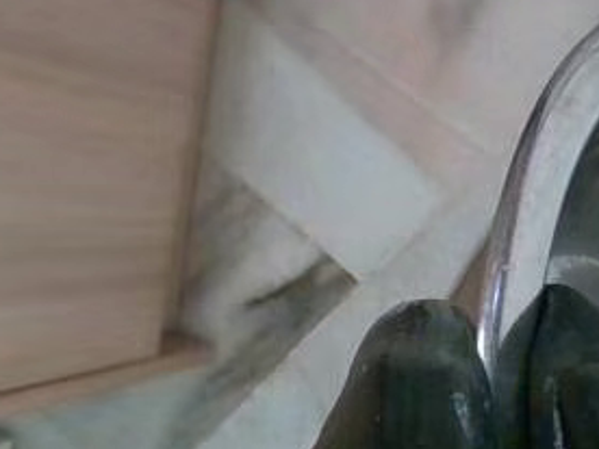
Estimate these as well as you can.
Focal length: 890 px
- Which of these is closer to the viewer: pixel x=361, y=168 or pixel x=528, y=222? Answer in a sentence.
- The nearer to the camera, of pixel x=361, y=168 and pixel x=528, y=222, is pixel x=528, y=222.
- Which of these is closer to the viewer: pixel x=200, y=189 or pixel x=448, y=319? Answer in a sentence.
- The nearer to the camera, of pixel x=200, y=189 and pixel x=448, y=319, is pixel x=448, y=319.
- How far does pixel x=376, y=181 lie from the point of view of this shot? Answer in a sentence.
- Pixel x=376, y=181 appears at a camera distance of 76.5 cm.
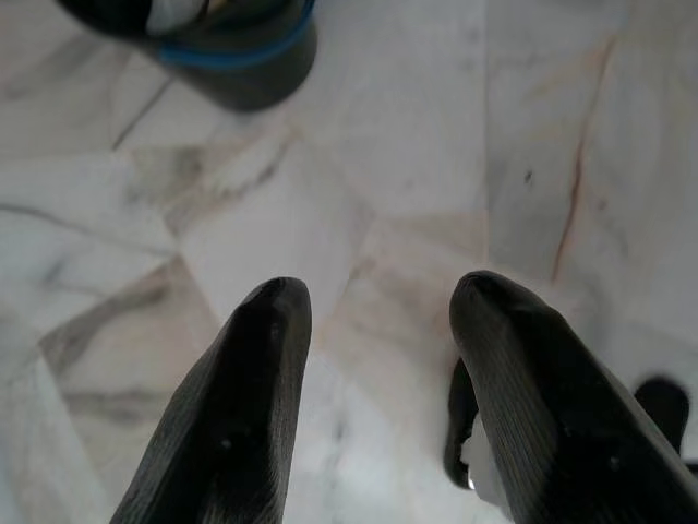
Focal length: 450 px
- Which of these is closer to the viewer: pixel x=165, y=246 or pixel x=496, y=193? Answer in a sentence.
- The nearer to the camera, of pixel x=165, y=246 and pixel x=496, y=193, is pixel x=496, y=193.
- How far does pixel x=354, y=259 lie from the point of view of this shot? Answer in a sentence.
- Pixel x=354, y=259 appears at a camera distance of 71.8 cm.
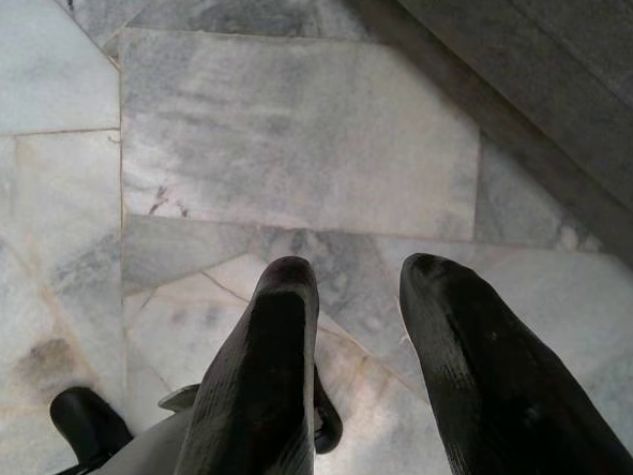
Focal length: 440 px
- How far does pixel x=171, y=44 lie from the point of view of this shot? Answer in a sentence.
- Pixel x=171, y=44 appears at a camera distance of 68.3 cm.
